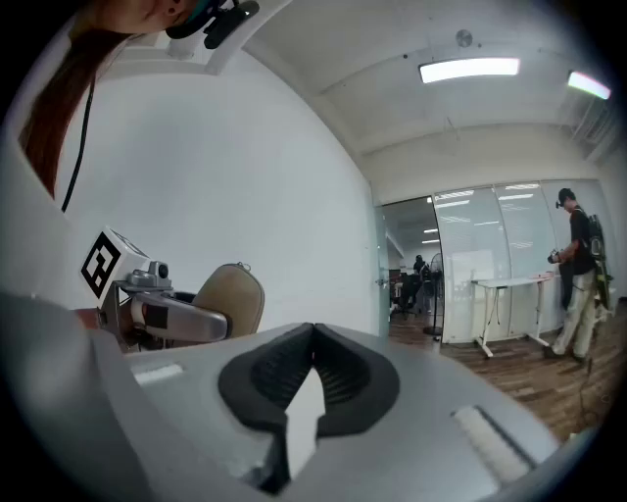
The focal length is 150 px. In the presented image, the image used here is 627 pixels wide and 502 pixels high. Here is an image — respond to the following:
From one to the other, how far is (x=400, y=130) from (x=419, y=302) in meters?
3.560

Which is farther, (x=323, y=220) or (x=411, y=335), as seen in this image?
(x=411, y=335)

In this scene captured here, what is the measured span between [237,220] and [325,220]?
2.152 feet

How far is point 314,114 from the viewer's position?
1.167m

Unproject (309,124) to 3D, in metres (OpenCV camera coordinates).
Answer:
(-0.042, -1.098, 1.055)

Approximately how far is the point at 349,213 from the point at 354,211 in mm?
162

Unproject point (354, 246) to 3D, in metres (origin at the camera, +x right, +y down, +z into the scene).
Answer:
(0.398, -0.036, 1.432)

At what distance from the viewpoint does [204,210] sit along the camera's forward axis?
0.435m

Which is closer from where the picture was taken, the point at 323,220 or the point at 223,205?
the point at 223,205

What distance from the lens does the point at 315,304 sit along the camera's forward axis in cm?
86.6

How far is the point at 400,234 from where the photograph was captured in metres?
2.672

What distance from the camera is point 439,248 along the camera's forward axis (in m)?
2.178

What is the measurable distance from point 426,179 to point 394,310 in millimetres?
2972

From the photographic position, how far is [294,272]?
756mm

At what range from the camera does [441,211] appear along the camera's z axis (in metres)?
2.022

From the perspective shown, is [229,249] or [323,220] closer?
[229,249]

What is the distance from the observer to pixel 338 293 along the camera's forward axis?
1.094 meters
